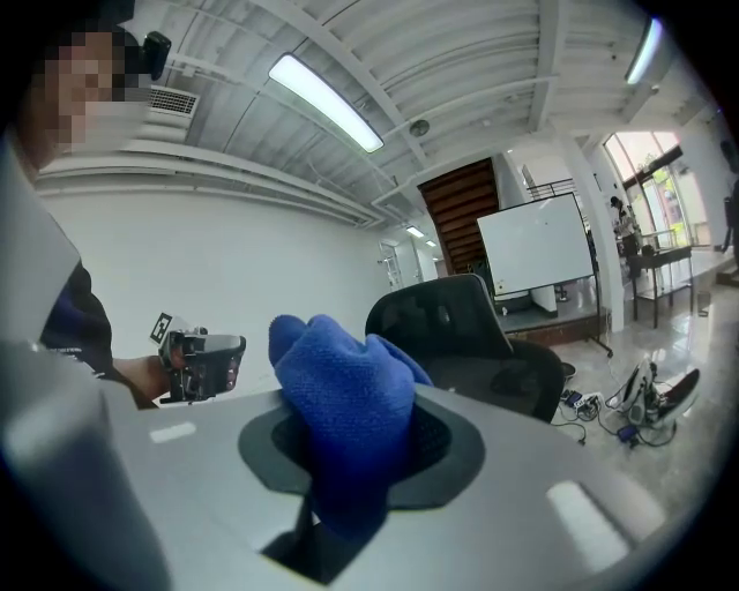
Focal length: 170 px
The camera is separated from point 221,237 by 140 cm.
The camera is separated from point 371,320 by 50 cm.
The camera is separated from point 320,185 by 221 cm.
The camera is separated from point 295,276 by 206 cm.
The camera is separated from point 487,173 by 220 cm.
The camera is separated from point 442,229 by 333 cm.
